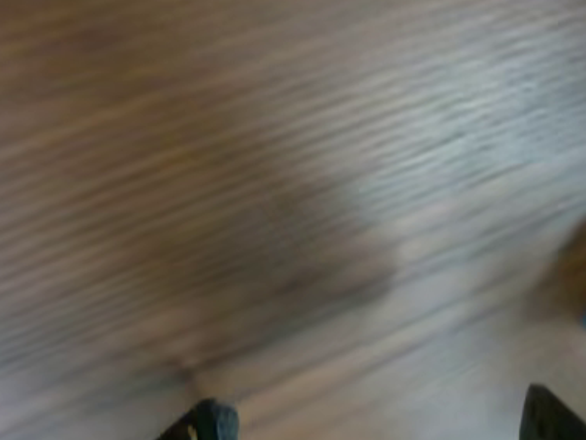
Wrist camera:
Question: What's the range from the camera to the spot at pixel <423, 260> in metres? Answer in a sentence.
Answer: It's about 0.10 m away.

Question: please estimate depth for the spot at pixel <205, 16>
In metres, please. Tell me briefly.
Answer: 0.07 m from the camera.

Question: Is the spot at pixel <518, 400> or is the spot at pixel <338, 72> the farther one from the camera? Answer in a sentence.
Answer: The spot at pixel <518, 400> is the more distant one.

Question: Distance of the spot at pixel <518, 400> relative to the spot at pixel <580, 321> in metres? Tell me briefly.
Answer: 0.03 m

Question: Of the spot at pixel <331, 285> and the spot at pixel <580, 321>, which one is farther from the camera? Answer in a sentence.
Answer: I'd go with the spot at pixel <580, 321>.

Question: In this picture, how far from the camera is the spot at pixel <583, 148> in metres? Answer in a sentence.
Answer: The depth is 0.10 m.

